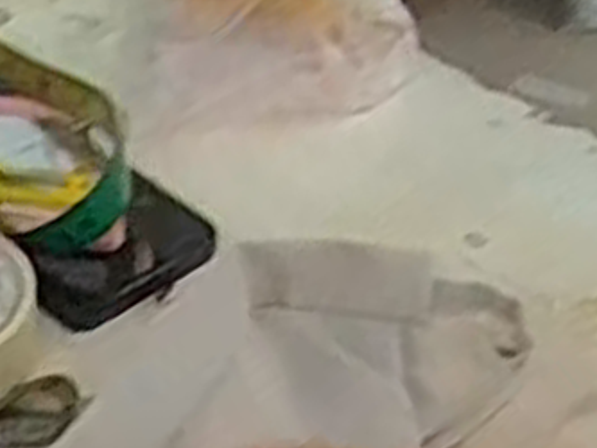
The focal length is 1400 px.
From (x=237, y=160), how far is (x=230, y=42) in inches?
2.00

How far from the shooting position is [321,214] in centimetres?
59.3

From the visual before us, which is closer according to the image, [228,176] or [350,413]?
[350,413]

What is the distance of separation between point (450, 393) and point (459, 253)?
3.52 inches

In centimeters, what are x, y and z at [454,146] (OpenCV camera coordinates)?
(6.7, -3.4, 61.8)

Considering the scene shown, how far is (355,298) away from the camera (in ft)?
1.693

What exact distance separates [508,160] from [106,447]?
26.8 centimetres

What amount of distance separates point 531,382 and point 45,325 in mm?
176

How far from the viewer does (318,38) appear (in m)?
0.599

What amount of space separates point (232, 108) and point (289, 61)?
3.2 centimetres

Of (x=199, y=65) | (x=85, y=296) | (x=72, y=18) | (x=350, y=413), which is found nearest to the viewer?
(x=350, y=413)

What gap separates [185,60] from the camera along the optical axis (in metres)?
0.596

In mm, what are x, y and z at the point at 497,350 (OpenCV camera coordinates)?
(72, 46, 522)

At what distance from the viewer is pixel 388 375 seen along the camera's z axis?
1.557 feet

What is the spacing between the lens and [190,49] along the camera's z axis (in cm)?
59.4

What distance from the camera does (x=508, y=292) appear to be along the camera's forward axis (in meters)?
0.547

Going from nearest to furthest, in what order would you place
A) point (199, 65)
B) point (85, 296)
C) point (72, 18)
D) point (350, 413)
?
point (350, 413) < point (85, 296) < point (199, 65) < point (72, 18)

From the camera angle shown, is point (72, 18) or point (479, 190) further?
point (72, 18)

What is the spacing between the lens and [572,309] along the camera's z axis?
1.792 ft

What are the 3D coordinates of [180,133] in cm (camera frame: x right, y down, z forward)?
(-5.1, -3.9, 60.7)

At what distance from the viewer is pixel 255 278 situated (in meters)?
0.501

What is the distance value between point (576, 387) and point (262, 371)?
0.392 feet

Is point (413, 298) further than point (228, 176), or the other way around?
point (228, 176)
